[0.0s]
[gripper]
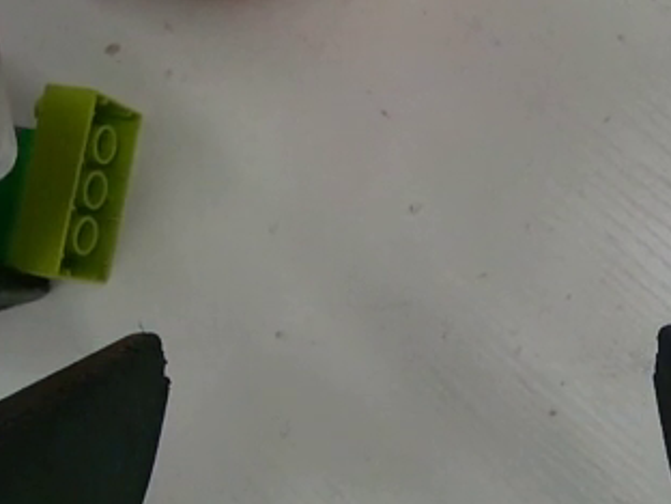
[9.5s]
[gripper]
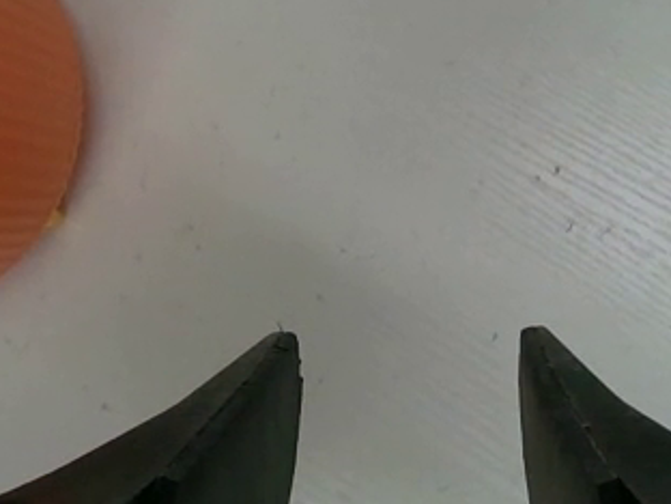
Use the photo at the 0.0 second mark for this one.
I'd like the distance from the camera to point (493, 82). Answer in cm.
28.7 cm.
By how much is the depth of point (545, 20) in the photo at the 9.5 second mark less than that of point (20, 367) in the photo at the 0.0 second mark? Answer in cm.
4.8 cm.
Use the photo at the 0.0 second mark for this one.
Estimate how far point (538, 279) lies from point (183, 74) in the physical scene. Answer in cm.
14.8 cm.
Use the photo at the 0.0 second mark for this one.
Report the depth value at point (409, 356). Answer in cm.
28.7 cm.
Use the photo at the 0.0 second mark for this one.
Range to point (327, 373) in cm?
29.4 cm.
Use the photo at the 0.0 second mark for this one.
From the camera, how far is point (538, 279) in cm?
27.8 cm.
